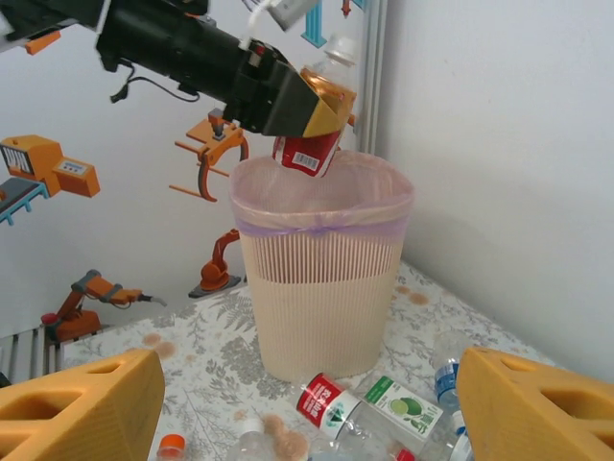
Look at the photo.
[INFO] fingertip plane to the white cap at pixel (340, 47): 30.9 cm.
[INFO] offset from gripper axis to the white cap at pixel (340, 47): 2.8 cm to the right, 6.9 cm up.
